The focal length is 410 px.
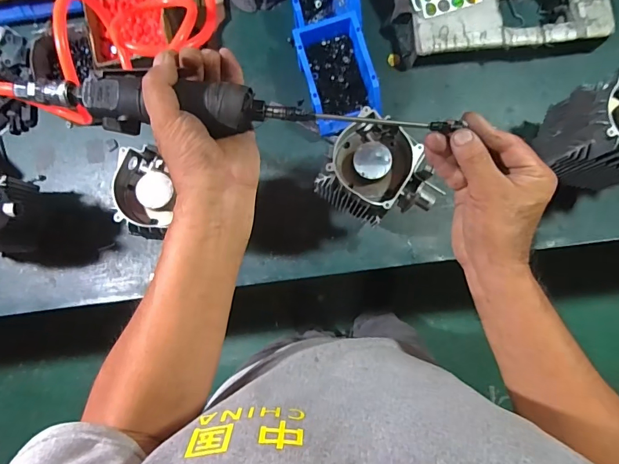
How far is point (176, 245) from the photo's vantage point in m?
0.34

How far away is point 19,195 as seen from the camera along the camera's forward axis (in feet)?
2.29

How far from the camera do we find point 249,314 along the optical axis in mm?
1395

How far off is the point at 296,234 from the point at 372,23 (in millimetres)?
426

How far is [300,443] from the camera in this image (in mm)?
234

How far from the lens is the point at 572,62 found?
0.78 metres

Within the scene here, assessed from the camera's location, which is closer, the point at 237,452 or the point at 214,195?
the point at 237,452

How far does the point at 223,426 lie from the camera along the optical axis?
0.827 ft

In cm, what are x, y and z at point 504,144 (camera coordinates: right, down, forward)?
(16.9, -7.6, 36.0)

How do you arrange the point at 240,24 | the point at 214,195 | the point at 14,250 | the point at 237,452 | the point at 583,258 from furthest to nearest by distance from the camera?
the point at 583,258, the point at 240,24, the point at 14,250, the point at 214,195, the point at 237,452

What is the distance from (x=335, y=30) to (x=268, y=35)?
0.13 metres

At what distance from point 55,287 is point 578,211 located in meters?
0.97

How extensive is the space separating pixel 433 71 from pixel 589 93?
25.5 centimetres

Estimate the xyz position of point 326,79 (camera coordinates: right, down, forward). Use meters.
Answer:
(0.031, -0.278, 0.748)

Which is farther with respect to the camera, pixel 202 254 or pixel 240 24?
pixel 240 24

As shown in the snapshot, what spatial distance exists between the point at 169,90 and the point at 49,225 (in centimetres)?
57.1

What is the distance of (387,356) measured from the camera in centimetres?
38.6

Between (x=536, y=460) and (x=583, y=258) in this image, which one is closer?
(x=536, y=460)

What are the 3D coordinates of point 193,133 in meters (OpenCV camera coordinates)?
(-0.093, -0.079, 0.324)

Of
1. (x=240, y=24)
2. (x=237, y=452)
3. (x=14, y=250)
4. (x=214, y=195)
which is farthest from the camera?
(x=240, y=24)

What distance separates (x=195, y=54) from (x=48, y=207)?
0.56 meters

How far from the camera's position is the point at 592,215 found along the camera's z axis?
2.445 ft

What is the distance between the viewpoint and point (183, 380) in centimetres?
34.4
